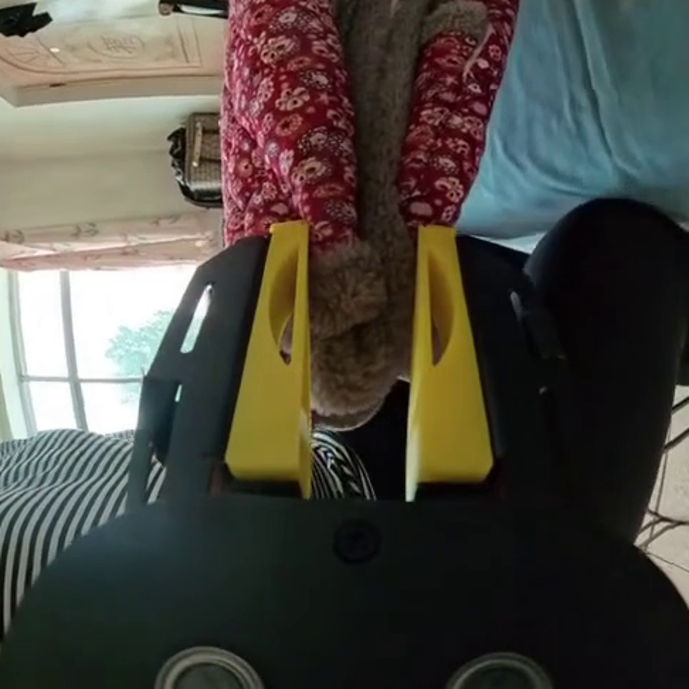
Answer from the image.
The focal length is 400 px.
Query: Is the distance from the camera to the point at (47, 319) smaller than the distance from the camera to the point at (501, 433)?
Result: no
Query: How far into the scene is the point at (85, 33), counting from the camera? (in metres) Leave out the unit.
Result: 1.43
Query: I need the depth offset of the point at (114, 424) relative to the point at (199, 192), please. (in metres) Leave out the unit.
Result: 1.18
